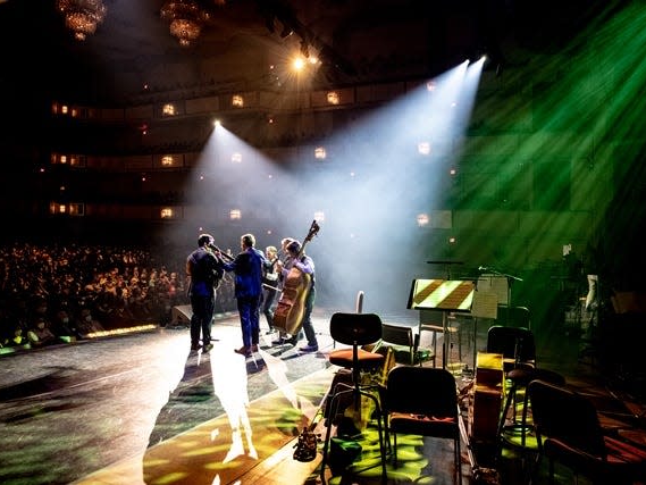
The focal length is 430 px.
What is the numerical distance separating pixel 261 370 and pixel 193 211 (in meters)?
17.4

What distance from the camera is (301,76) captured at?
2094cm

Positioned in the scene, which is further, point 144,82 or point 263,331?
point 144,82

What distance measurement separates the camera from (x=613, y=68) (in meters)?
10.9

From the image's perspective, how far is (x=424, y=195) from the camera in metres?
17.6

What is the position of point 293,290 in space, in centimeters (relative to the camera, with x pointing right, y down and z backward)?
(-47, 75, -685)

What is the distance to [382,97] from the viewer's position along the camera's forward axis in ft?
63.4

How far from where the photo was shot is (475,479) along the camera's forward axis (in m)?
3.21

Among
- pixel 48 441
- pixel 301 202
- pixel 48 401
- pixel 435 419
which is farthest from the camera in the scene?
pixel 301 202

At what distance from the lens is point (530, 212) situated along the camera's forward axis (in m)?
15.5

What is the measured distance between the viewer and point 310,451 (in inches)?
138

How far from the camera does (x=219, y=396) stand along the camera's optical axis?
4.98 m

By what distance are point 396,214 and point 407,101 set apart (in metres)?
4.95

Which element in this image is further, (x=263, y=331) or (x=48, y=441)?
(x=263, y=331)

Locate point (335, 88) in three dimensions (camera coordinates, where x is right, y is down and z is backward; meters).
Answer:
(0.58, -7.26, -20.41)

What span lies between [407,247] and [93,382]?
13.6 metres

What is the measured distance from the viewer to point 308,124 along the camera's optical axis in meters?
21.1

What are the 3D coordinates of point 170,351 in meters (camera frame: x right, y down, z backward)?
(-2.55, 1.83, -7.23)

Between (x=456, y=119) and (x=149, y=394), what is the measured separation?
52.3ft

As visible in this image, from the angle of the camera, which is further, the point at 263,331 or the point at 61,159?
the point at 61,159

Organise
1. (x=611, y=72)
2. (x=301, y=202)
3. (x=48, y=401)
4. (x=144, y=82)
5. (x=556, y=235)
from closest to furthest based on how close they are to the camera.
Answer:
1. (x=48, y=401)
2. (x=611, y=72)
3. (x=556, y=235)
4. (x=301, y=202)
5. (x=144, y=82)

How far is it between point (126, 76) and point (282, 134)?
10.1 m

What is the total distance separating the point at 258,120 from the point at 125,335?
15577 millimetres
